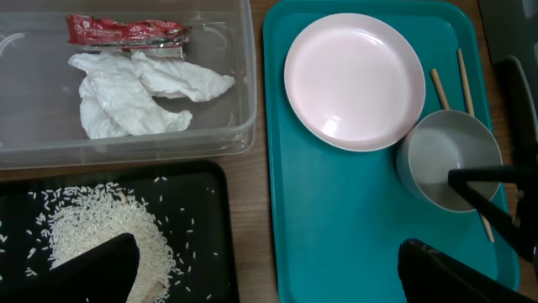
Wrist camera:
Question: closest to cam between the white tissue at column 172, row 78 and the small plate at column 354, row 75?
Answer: That would be the white tissue.

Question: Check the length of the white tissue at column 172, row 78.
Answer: 9.9 centimeters or so.

